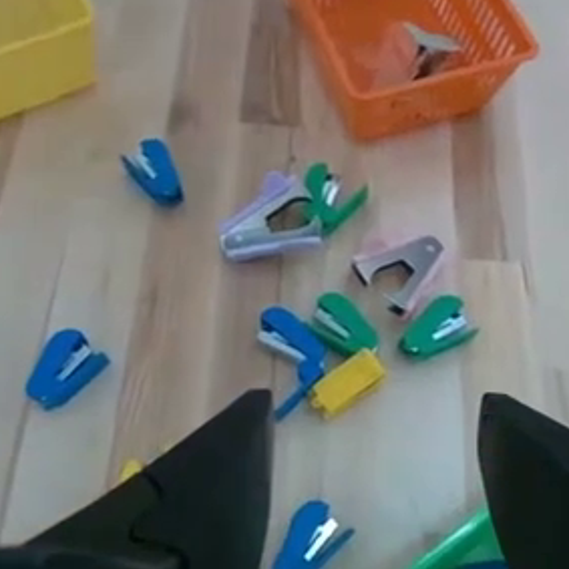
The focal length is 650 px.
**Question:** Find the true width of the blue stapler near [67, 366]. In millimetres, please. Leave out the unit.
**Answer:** 26

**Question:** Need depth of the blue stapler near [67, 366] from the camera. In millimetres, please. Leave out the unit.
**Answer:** 321

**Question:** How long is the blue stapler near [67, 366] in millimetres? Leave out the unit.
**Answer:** 37

